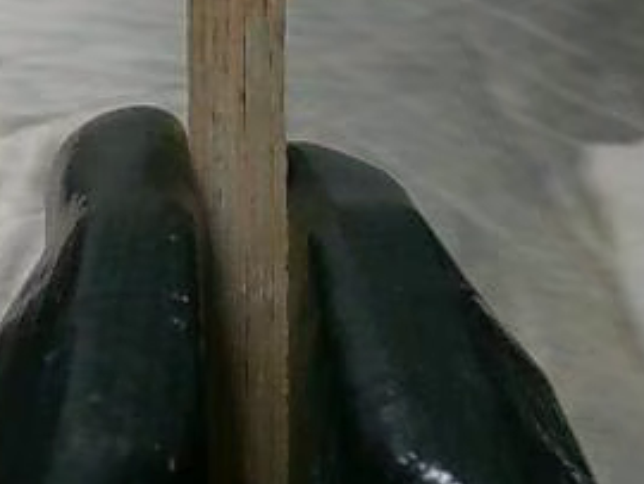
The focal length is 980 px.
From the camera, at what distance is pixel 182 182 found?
0.08 meters

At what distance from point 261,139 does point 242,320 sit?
0.047 feet

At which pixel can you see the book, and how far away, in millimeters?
(242, 17), 78 millimeters

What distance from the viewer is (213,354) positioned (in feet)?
0.25

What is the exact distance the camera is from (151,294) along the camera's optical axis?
0.07m

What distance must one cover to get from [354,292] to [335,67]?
86.9cm

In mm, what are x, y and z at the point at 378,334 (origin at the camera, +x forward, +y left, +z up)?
(67, -3, -6)

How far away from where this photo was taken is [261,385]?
0.245ft

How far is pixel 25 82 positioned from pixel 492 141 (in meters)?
0.41

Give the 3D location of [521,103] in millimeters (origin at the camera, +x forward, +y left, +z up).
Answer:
(945, -185, 132)

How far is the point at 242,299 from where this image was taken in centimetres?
7.6

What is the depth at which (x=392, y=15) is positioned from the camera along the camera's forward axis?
3.433 feet

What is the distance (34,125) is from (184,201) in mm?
709

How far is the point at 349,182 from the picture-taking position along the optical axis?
8.1 centimetres

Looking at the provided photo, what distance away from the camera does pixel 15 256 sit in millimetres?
621
